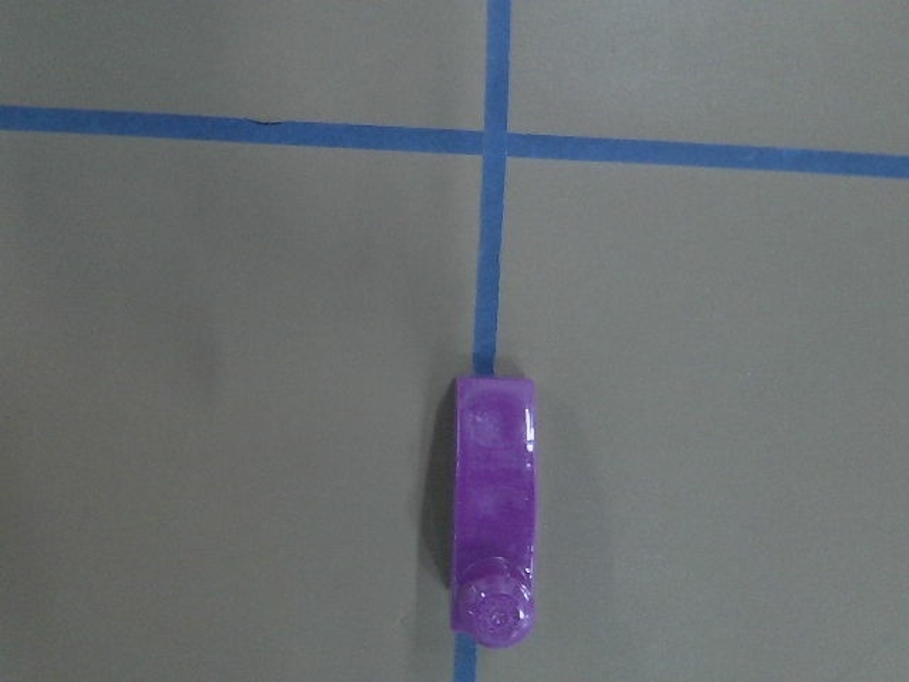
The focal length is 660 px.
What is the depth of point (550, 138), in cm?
28.1
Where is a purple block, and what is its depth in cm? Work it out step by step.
Location: (497, 408)
Opposite edges: (492, 645), (496, 378)
Span in the image = sqrt((496 - 492)^2 + (645 - 378)^2) = 267 px
Real span ≈ 9.7 cm
Distance from the camera = focal length * real span / span in the image = 660 * 9.7 / 267 = 24.0 cm
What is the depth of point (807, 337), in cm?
28.8
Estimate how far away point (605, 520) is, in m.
0.287
